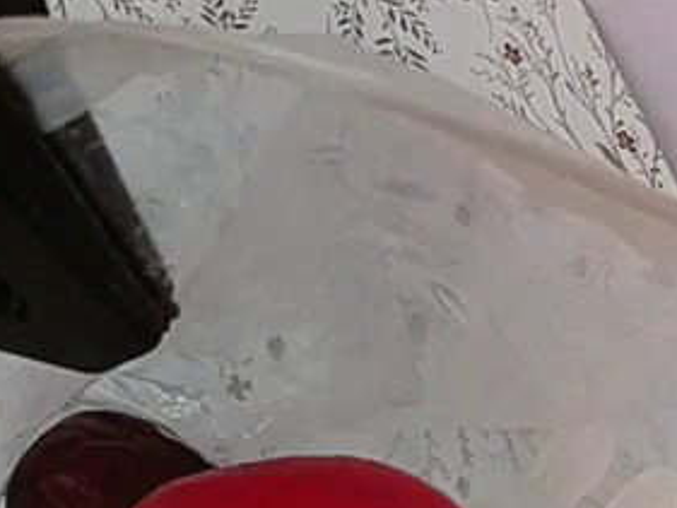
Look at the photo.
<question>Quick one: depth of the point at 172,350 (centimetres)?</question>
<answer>34.8 cm.</answer>
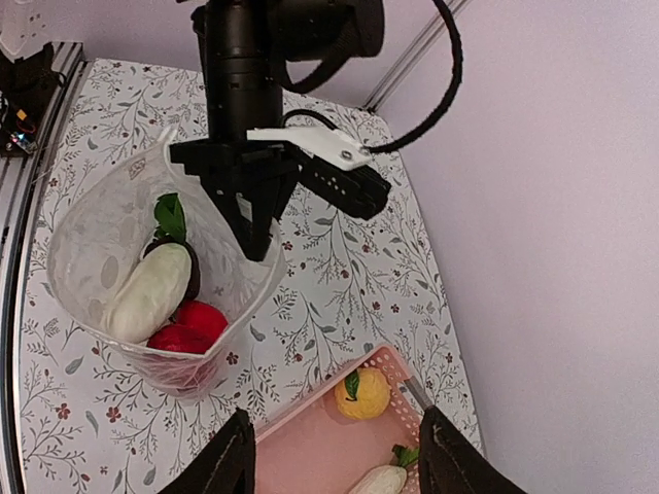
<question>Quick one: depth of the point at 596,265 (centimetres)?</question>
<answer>42.2 cm.</answer>
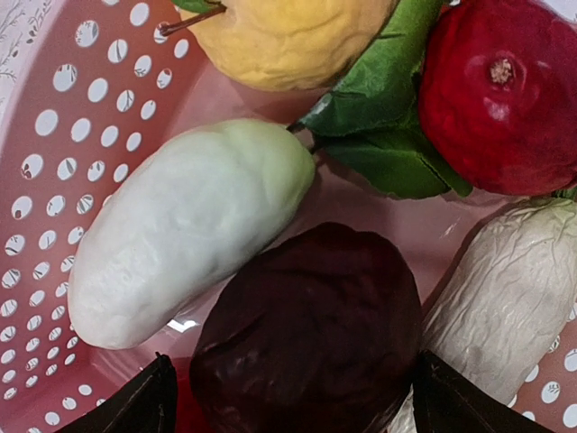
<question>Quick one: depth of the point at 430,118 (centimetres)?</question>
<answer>8.2 cm.</answer>
